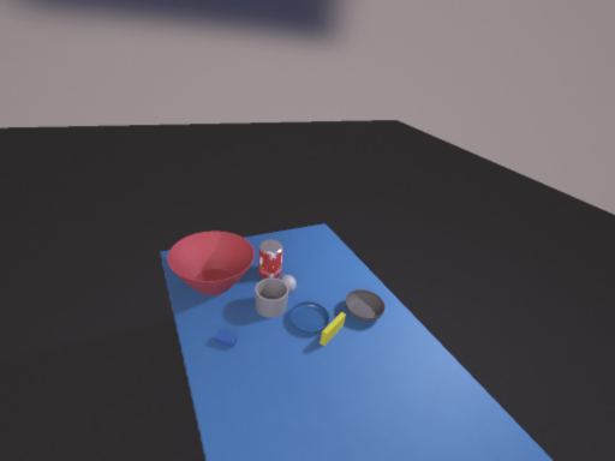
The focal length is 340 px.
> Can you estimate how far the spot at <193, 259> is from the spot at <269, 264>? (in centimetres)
23.8
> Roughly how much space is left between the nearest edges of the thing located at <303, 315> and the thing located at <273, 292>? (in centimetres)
1.8
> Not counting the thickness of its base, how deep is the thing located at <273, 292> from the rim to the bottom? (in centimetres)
6.4
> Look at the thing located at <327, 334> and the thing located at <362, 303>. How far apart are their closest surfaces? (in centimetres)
3.3
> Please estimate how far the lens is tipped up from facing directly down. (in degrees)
58
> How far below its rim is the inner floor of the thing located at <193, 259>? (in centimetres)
10.4
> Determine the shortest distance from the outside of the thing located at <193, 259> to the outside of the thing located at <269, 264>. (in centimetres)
1.9
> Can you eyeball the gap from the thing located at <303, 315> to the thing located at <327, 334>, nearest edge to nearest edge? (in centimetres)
1.4
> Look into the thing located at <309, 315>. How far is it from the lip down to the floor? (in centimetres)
1.3
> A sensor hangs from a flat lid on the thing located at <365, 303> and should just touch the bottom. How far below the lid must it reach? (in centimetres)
3.2
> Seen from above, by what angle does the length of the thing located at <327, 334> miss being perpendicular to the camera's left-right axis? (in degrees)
34
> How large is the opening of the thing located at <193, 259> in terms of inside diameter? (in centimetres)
23.9
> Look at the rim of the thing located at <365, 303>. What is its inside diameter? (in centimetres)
11.3
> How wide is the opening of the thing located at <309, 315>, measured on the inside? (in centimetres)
10.6
